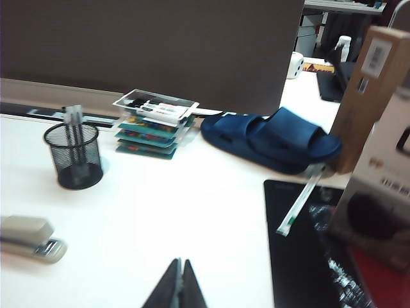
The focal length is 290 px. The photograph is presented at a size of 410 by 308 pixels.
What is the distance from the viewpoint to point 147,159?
63.5 centimetres

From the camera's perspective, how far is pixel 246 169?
0.63 meters

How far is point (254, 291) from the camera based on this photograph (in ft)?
1.31

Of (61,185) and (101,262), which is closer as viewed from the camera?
(101,262)

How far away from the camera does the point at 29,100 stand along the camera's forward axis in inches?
32.28

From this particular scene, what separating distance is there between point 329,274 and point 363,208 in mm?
107

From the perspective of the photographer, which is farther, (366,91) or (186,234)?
(366,91)

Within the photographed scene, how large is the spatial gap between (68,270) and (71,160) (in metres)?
0.19

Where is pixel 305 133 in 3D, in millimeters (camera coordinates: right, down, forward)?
(197, -39, 590)

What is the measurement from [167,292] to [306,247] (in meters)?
0.43

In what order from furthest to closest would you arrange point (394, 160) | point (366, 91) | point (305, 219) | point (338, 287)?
1. point (366, 91)
2. point (305, 219)
3. point (338, 287)
4. point (394, 160)

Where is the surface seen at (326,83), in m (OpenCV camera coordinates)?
(0.435, -0.258, 1.081)

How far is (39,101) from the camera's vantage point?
32.22 inches

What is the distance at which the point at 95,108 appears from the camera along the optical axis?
805 mm

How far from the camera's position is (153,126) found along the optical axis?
25.98 inches

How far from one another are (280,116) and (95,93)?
0.49m

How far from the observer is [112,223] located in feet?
1.58
